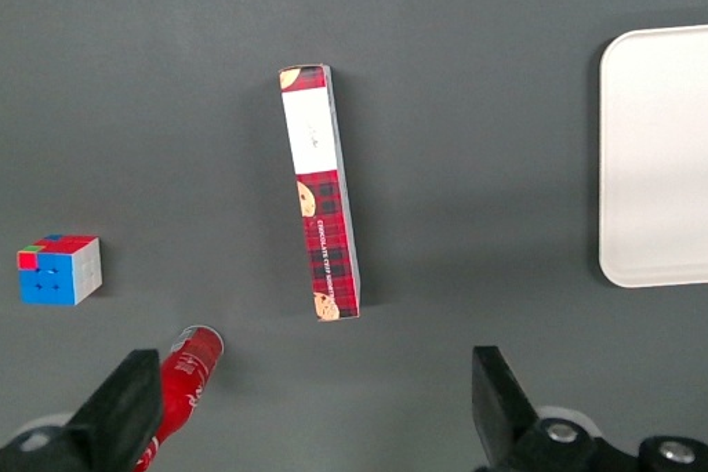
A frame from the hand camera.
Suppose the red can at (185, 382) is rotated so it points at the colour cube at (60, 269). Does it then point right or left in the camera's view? left
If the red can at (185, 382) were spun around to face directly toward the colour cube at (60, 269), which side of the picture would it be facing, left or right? left
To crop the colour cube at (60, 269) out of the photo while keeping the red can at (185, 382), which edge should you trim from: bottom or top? top
